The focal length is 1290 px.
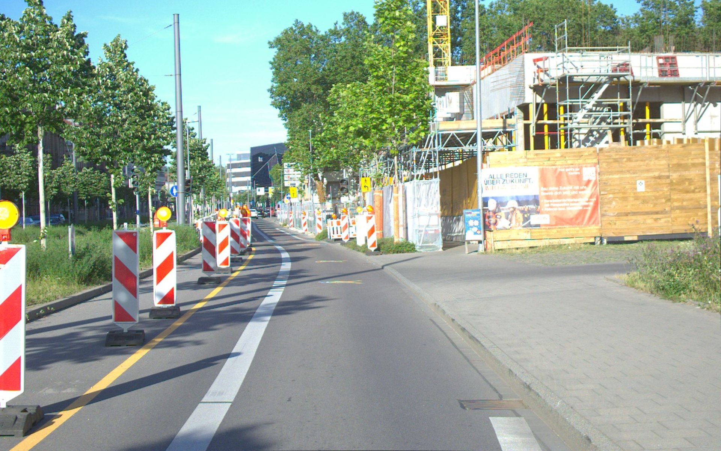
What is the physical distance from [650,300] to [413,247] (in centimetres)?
2345

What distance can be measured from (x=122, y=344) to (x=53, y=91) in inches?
506

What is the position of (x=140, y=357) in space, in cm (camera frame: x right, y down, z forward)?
(-228, 142, 1353)

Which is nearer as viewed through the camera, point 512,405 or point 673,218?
point 512,405

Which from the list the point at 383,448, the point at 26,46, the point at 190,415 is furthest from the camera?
the point at 26,46

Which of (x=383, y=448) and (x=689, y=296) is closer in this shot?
(x=383, y=448)

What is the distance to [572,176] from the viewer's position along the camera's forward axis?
3610 centimetres

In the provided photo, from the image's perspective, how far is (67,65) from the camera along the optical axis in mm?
25418

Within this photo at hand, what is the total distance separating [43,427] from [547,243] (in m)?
28.3

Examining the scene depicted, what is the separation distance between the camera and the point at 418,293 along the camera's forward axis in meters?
23.4

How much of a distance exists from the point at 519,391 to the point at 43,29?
54.7ft

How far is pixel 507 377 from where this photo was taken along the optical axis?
1179 centimetres

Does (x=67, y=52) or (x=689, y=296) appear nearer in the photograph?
(x=689, y=296)

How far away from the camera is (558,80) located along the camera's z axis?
53.0m

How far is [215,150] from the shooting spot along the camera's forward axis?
69.2m

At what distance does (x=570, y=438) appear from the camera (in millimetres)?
8560

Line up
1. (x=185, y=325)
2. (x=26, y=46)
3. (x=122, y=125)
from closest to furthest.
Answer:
(x=185, y=325) → (x=26, y=46) → (x=122, y=125)

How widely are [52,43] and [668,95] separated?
112ft

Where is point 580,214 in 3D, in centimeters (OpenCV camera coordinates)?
(624, -18, 3608)

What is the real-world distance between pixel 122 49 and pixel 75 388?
83.5 feet

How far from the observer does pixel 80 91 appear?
83.0 ft

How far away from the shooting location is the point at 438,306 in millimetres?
19844

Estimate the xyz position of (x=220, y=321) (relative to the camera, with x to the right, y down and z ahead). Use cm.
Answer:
(-188, 137, 1771)
